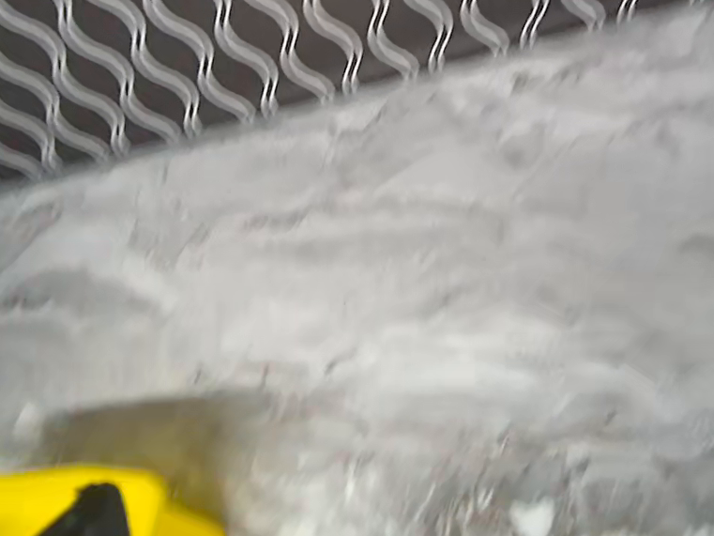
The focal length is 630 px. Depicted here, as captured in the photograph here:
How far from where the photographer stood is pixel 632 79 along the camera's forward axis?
1.361 ft

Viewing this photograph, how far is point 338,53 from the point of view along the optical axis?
0.54 m

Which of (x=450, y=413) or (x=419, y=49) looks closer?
(x=450, y=413)

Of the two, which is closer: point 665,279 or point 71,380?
point 665,279

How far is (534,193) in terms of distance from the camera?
407mm

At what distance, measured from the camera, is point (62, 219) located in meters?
0.60

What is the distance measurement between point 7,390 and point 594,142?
0.46m

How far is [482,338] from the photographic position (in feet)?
1.24

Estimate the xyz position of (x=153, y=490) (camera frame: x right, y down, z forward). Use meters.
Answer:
(-0.092, 0.094, 0.334)

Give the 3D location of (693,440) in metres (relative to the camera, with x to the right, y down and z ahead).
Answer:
(0.166, 0.078, 0.305)

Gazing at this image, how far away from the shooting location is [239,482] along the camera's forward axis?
1.328 feet

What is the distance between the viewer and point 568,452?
1.079 feet

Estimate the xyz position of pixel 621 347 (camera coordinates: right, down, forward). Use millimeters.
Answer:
(146, 40, 338)

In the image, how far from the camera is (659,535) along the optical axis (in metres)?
0.30

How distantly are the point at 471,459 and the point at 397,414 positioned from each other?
0.05 meters

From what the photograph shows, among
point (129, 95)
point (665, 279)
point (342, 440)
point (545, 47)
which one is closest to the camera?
point (665, 279)

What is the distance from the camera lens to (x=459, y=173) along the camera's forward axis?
442mm

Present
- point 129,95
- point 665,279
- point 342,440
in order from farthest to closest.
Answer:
point 129,95
point 342,440
point 665,279

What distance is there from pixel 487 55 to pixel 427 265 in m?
0.20

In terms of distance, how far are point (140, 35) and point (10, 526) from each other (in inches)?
13.66

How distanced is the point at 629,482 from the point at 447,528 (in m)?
0.09

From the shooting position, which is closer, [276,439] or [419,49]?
[276,439]

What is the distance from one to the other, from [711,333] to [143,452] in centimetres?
34.9
